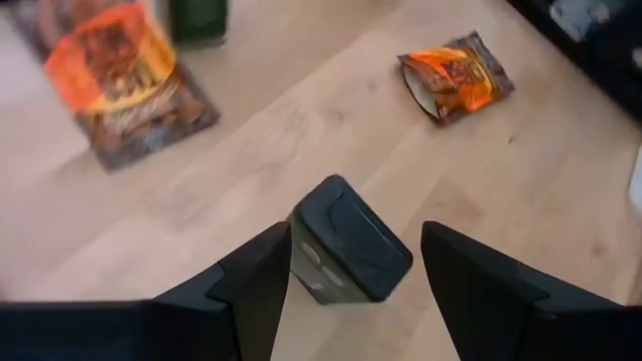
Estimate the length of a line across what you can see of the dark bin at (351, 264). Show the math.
Real size ≈ 5.6 cm
Edge pixels: (298, 204), (384, 299)
Size in the image = √((384 − 298)² + (299 − 204)²) = 128 px
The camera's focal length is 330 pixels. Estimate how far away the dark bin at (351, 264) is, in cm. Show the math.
Depth = focal length × real size ÷ size in the image = 330 × 5.6 ÷ 128 = 14.4 cm
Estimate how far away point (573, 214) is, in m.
0.32
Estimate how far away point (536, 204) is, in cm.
30.7
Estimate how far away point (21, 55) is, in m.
0.20
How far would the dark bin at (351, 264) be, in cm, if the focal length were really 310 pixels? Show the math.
Depth = focal length × real size ÷ size in the image = 310 × 5.6 ÷ 128 = 13.6 cm
